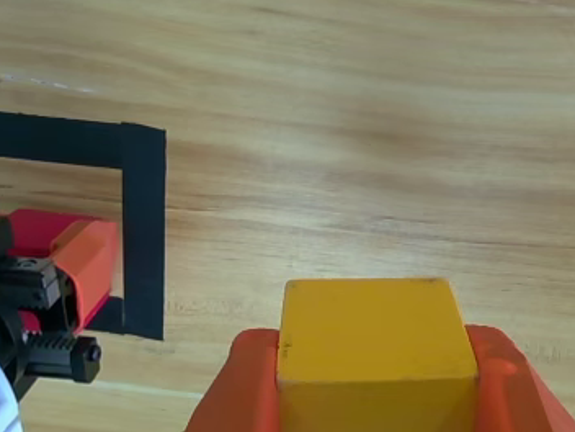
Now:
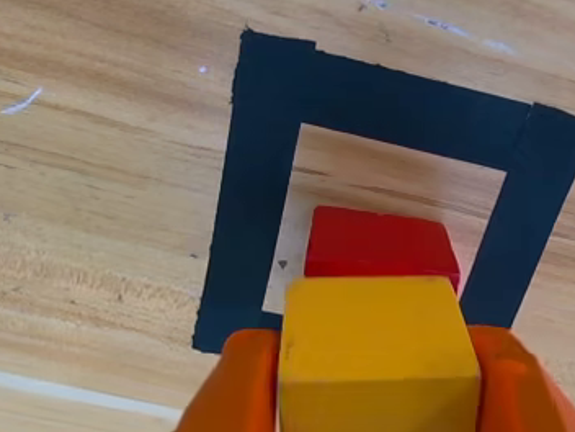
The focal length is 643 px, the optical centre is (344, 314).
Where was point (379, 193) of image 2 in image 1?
[48, 195]
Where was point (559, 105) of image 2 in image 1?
[138, 121]
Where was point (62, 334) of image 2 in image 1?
out of view
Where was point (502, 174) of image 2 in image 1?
[119, 171]
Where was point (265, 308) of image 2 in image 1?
hidden
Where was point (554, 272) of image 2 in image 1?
[178, 233]
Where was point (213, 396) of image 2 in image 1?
on the gripper
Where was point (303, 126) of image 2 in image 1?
out of view
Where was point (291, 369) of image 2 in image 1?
moved
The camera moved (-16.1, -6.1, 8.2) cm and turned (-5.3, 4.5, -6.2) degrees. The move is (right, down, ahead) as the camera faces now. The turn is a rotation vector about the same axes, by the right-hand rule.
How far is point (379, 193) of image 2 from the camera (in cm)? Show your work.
Same point in image 1: (48, 195)
Lens distortion: small
With the camera's turn undone = (48, 195) rotated by (5.3, -4.5, 6.2) degrees = (-5, 90)
Disparity in x = -5 - 379 = -384 px
Pixels from centre = -5 - 344 = -349 px
Depth = (focal length * move right - pixels from centre * move ahead) / disparity = (643 * (-16.1) - (-349) * 8.2) / (-384) = (-10352.3 - (-2861.8)) / (-384) = -7490.5 / (-384) = 19.5 cm
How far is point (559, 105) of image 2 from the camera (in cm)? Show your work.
Same point in image 1: (138, 121)
Lens distortion: small
With the camera's turn undone = (138, 121) rotated by (5.3, -4.5, 6.2) degrees = (100, 22)
Disparity in x = 100 - 559 = -459 px
Pixels from centre = 100 - 344 = -244 px
Depth = (focal length * move right - pixels from centre * move ahead) / disparity = (643 * (-16.1) - (-244) * 8.2) / (-459) = (-10352.3 - (-2000.8)) / (-459) = -8351.5 / (-459) = 18.2 cm
